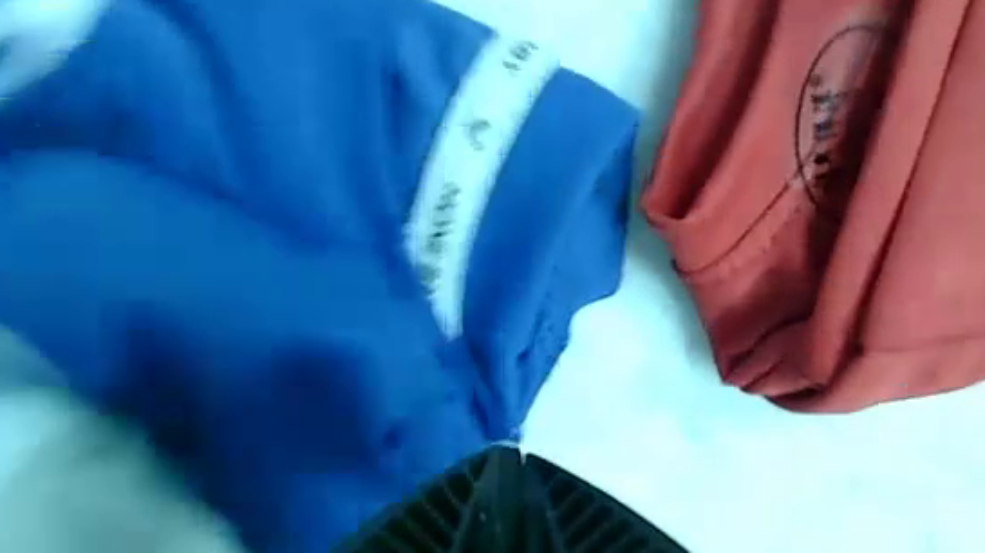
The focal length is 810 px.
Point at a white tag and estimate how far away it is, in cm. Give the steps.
Position in the image: (510, 73)
Edge pixels: (427, 291), (517, 40)
Size in pixels = √((517 − 427)² + (291 − 40)²) = 267 px
Real size ≈ 4.6 cm
Distance from the camera = focal length × real size / size in pixels = 810 × 4.6 / 267 = 14.0 cm
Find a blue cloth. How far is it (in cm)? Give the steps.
Position in the image: (201, 185)
Edge pixels: (47, 76), (533, 397)
Size in pixels = √((533 − 47)² + (397 − 76)²) = 582 px
Real size ≈ 9.6 cm
Distance from the camera = focal length × real size / size in pixels = 810 × 9.6 / 582 = 13.4 cm
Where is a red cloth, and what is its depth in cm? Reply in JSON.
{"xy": [891, 196], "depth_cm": 14.4}
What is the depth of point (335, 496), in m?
0.133
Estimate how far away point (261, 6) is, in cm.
13.0
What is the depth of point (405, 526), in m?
0.110
